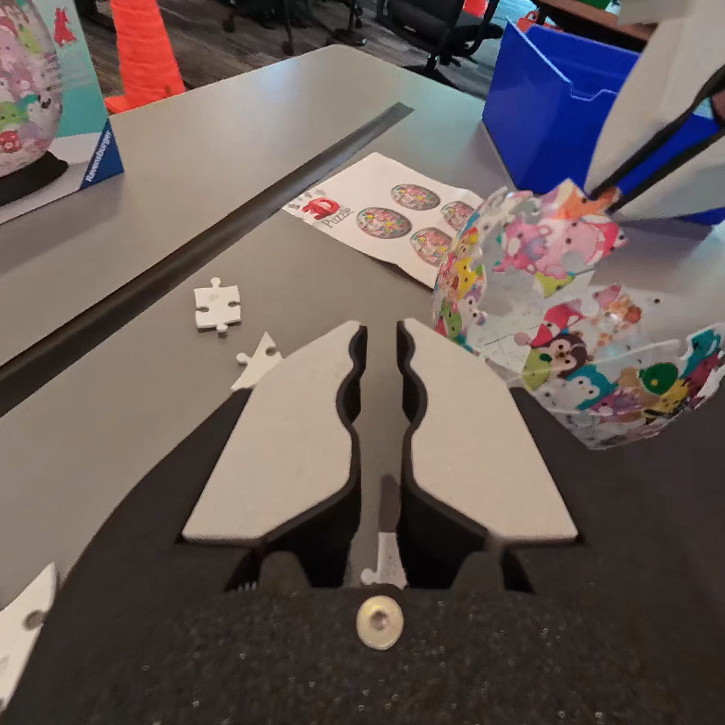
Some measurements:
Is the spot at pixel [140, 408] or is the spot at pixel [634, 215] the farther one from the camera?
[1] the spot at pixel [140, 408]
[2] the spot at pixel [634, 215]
1
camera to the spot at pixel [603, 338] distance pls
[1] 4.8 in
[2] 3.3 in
1
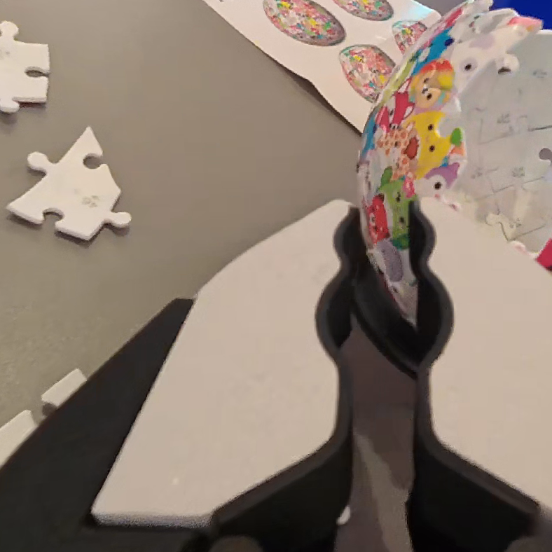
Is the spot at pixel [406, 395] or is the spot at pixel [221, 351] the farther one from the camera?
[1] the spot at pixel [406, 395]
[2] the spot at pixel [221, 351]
1
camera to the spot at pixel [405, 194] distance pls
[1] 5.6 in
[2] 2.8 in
1
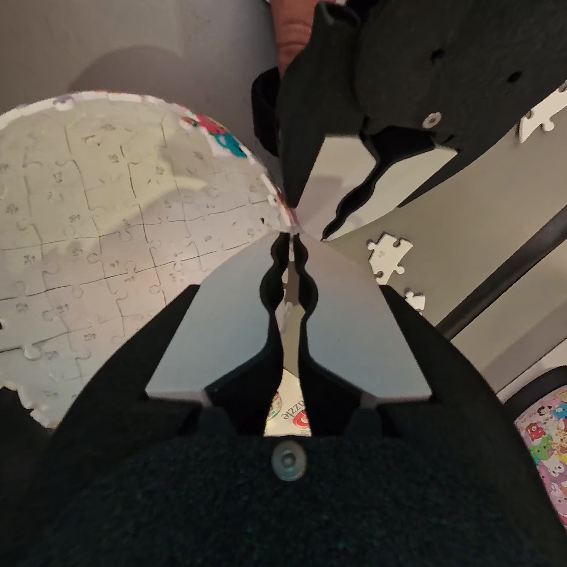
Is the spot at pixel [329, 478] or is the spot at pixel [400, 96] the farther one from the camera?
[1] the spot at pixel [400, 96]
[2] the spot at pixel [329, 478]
1
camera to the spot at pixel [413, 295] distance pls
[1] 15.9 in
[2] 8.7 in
2
